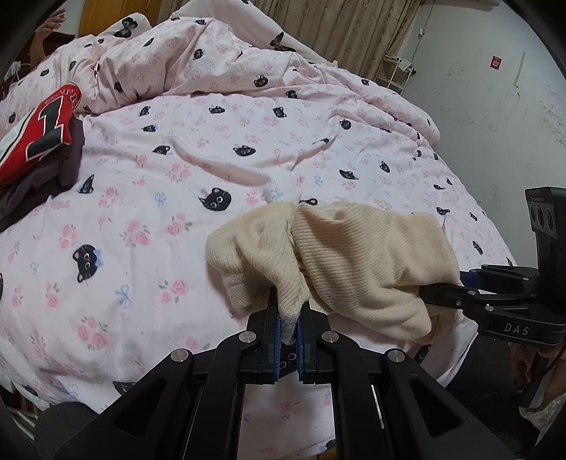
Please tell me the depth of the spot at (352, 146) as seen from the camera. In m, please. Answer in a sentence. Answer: From the viewpoint of this photo, the spot at (352, 146) is 0.394 m away.
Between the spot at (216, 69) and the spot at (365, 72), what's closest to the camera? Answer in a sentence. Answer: When the spot at (216, 69) and the spot at (365, 72) are compared by distance to the camera, the closer is the spot at (216, 69).
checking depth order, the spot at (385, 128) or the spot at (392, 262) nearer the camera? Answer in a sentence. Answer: Comparing the spot at (385, 128) with the spot at (392, 262), the nearer to the camera is the spot at (392, 262).
